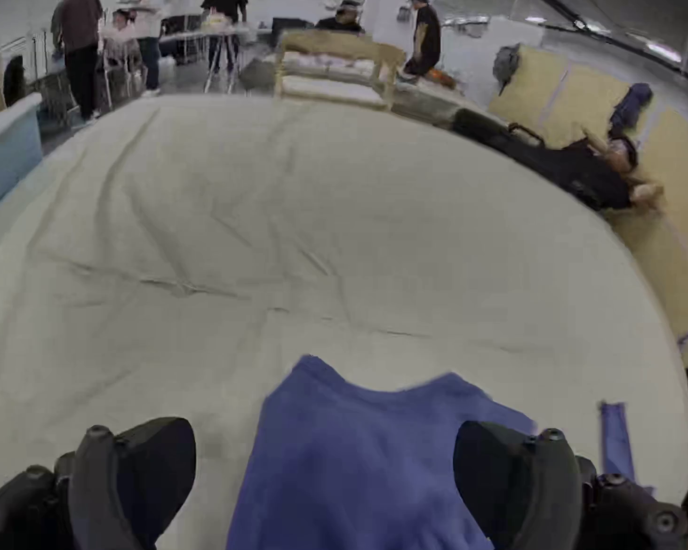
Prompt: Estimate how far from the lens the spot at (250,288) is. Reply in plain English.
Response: 8.7 inches or so.

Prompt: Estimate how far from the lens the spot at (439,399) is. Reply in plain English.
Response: Roughly 7.6 inches from the viewpoint.

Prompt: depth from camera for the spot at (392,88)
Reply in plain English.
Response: I'd estimate 41.6 inches.

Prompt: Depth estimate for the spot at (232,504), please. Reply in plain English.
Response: 4.5 inches from the camera.

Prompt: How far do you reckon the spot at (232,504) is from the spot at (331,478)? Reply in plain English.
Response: Estimated: 2.6 inches.

